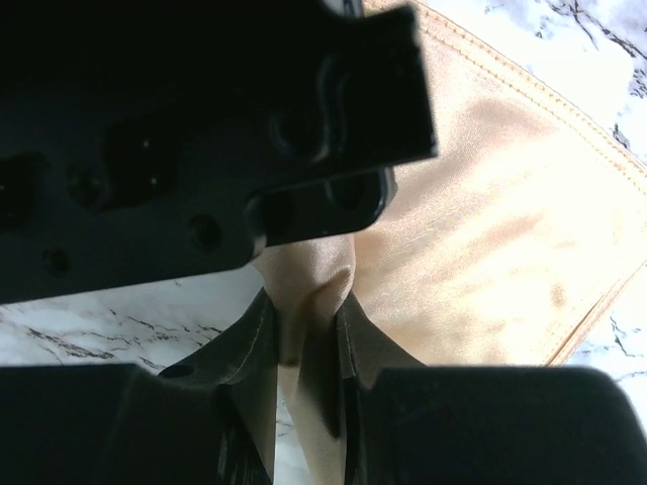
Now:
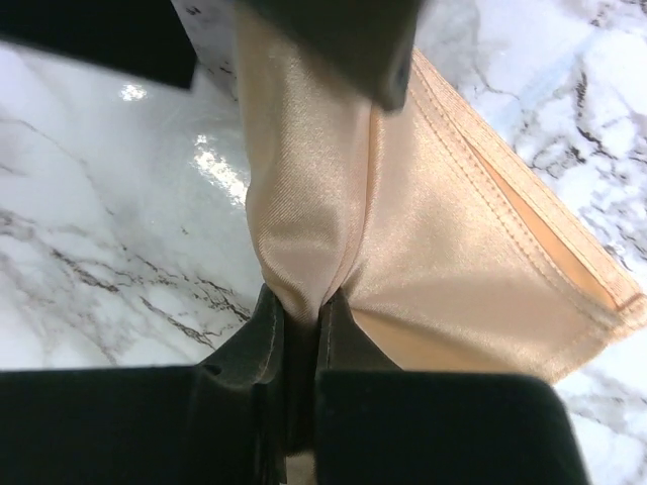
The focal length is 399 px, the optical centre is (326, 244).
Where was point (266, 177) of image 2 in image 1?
hidden
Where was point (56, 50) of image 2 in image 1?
moved
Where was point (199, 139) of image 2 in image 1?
hidden
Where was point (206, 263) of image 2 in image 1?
[206, 310]
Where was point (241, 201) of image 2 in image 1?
hidden
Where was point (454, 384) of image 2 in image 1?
on the gripper
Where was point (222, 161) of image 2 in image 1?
hidden
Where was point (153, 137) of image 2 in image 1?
hidden
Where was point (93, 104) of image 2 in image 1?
hidden
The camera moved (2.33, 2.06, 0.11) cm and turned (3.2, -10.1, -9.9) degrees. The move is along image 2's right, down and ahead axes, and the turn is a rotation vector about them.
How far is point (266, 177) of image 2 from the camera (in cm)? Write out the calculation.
In image 1: hidden, so can't triangulate
Estimated depth ≈ 11.8 cm
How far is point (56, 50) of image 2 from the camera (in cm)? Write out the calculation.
In image 1: it moved, so can't triangulate
Estimated depth ≈ 8.3 cm
